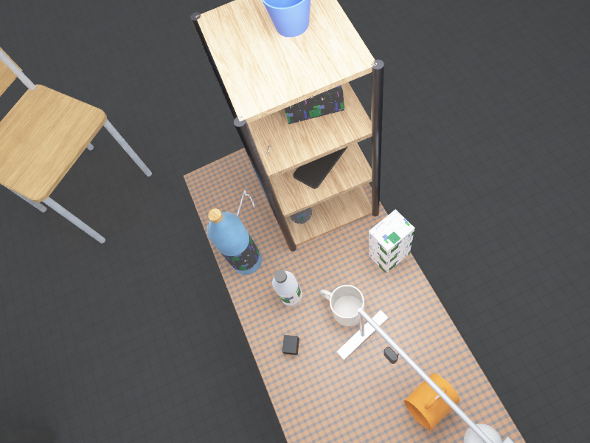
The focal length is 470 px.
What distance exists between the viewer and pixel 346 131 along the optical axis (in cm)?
100.3

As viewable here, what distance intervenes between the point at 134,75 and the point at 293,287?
1.896 m

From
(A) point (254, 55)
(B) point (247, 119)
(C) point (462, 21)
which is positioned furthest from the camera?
(C) point (462, 21)

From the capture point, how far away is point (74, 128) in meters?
1.861

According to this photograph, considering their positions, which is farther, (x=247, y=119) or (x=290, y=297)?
(x=290, y=297)

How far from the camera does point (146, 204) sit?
2216 millimetres

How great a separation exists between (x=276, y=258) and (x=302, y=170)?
0.938ft

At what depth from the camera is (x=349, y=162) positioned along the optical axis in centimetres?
119.8

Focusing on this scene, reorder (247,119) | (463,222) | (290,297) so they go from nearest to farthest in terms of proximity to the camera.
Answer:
(247,119) → (290,297) → (463,222)

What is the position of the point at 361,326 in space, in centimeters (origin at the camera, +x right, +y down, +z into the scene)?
(15.4, 24.5, 110.4)

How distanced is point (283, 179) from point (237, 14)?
1.377 ft

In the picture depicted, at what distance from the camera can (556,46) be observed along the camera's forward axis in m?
2.240

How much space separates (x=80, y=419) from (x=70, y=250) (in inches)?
29.10

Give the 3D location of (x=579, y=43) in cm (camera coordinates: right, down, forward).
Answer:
(133.6, -83.3, 222.6)

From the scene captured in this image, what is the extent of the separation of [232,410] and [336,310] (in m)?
0.788

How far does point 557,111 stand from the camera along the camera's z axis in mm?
2097

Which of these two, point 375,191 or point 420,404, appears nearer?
point 420,404

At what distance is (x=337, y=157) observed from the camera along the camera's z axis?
1.199m

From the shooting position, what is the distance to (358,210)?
4.446 feet

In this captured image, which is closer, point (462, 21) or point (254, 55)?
point (254, 55)

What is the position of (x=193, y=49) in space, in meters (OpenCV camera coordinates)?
(-0.552, -0.938, 2.581)

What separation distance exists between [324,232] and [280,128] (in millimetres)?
406

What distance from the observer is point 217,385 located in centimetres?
182.9
